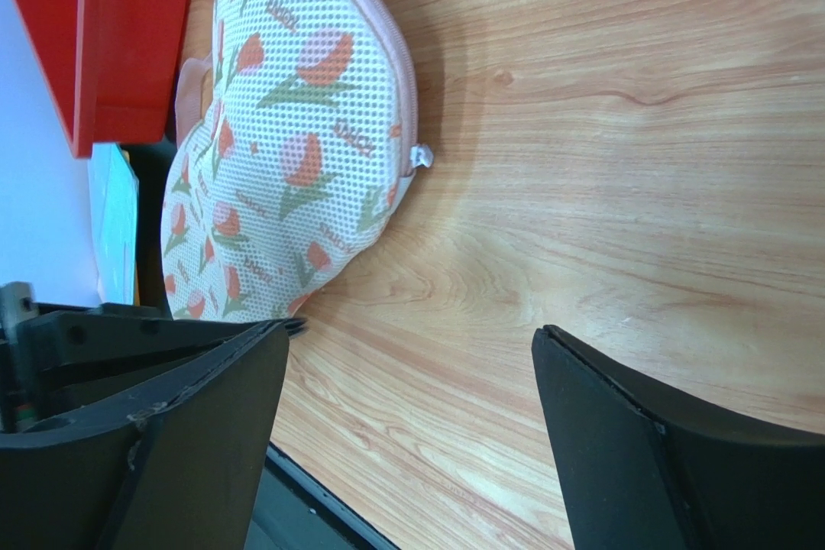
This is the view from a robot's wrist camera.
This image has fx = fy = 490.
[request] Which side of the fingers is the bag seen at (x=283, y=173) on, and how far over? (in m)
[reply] left 0.060
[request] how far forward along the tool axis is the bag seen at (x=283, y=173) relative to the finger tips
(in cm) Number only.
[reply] 10.5
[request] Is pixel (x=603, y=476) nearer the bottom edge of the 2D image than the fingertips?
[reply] yes
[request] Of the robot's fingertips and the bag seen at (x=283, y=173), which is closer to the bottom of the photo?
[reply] the robot's fingertips
